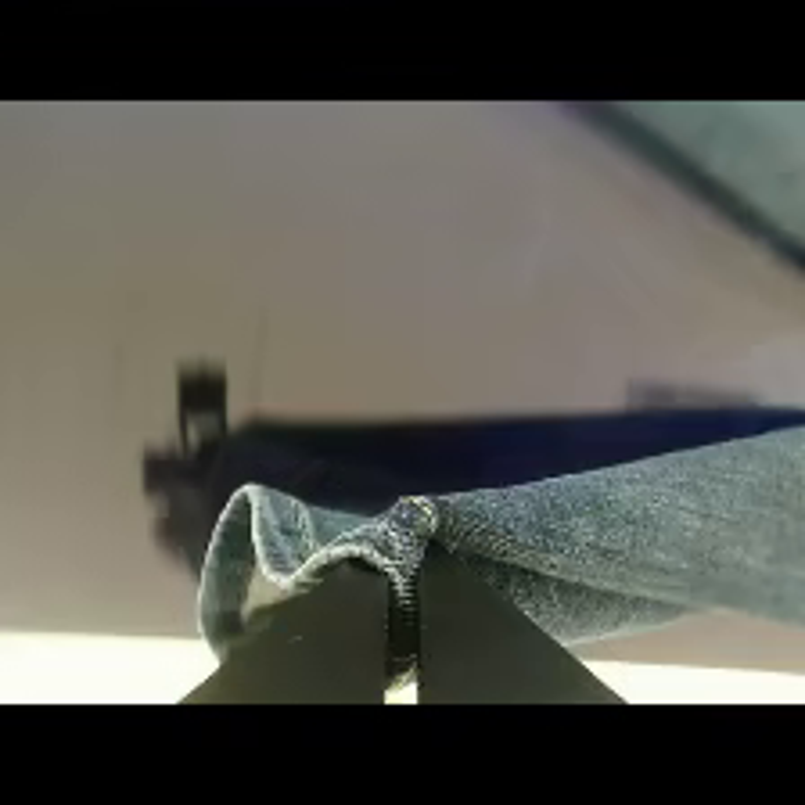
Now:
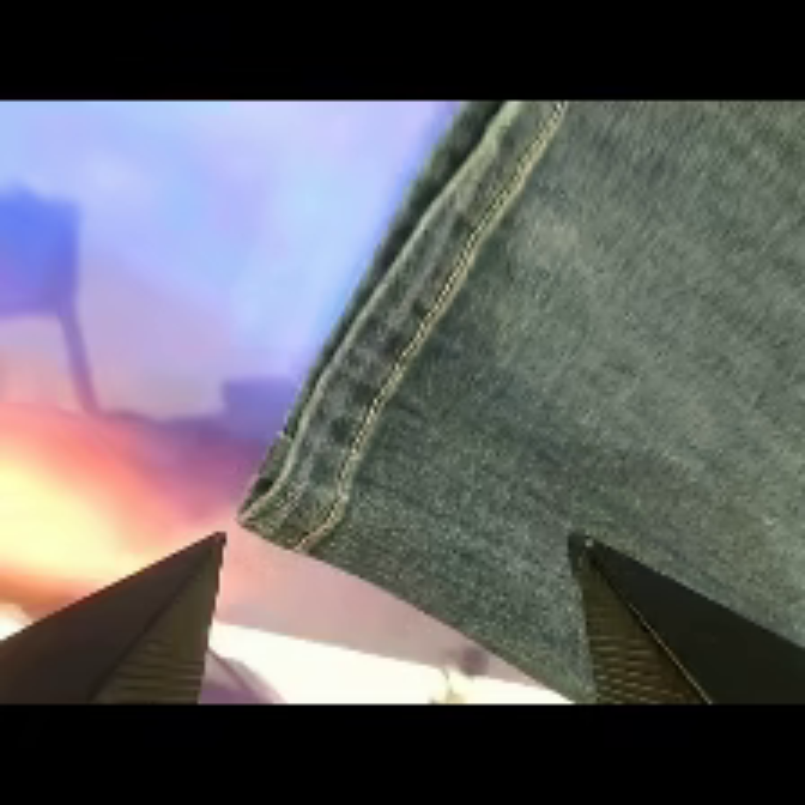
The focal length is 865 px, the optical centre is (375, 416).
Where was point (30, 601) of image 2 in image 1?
out of view
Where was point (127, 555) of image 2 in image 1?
out of view
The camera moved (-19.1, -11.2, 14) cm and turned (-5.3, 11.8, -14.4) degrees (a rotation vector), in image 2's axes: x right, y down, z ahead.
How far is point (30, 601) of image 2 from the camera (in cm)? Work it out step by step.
Same point in image 1: out of view, so can't triangulate
Depth by eye ≈ 19.7 cm
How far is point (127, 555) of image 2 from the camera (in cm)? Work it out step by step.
Same point in image 1: out of view, so can't triangulate
Depth by eye ≈ 20.3 cm
